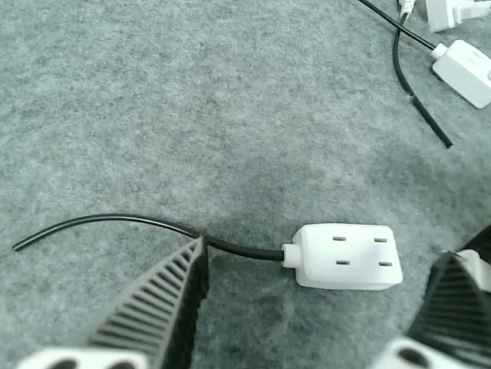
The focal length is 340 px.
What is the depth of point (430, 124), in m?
0.242
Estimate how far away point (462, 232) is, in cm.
20.8
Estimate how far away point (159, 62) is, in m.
0.226
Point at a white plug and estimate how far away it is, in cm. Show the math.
Pixel: (333, 257)
Edges: (284, 255), (398, 257)
Apparent size = √((398 − 284)² + (257 − 255)²) = 114 px
Real size ≈ 5.6 cm
Depth = focal length × real size / apparent size = 340 × 5.6 / 114 = 16.7 cm
